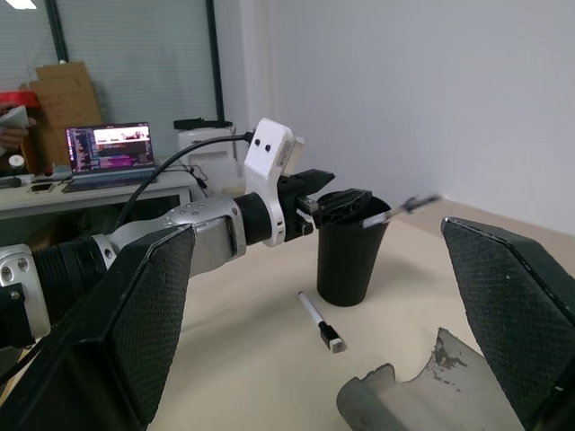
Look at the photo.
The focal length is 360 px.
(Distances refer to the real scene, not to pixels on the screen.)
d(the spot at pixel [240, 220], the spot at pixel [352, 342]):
17 cm
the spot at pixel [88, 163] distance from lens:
148 cm
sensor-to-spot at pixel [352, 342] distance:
35 cm
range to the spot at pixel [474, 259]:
8 cm
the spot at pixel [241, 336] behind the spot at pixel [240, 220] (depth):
5 cm
